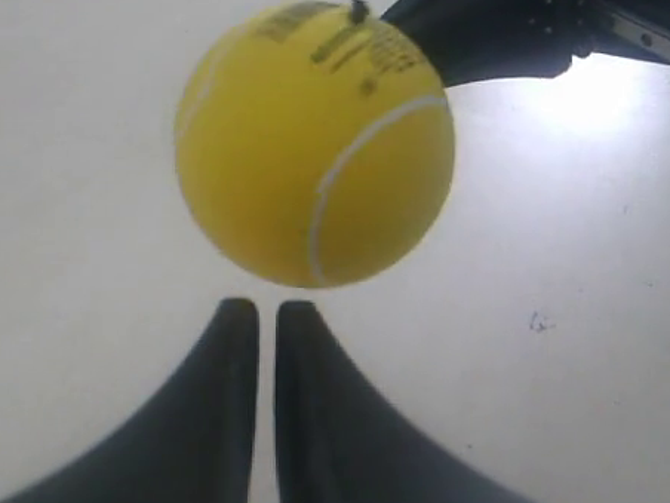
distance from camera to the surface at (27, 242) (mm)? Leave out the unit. 358
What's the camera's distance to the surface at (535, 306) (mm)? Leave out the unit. 360
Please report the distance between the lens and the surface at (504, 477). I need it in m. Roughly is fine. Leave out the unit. 0.29
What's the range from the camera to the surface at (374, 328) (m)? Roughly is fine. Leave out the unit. 0.34
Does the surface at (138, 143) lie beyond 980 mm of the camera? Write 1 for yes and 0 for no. 0
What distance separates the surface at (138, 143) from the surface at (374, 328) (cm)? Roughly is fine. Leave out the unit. 19
